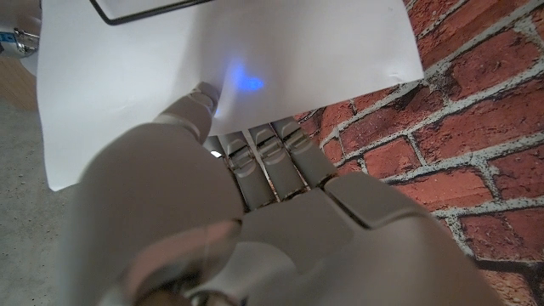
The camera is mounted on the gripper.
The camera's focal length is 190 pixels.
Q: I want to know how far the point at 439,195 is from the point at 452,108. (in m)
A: approximately 0.128 m
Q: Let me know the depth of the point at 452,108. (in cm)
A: approximately 29.2 cm
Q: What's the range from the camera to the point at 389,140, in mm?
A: approximately 365 mm
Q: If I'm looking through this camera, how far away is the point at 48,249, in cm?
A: approximately 44.9 cm
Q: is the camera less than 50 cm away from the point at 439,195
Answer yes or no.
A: yes
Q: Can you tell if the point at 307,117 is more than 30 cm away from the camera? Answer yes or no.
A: yes
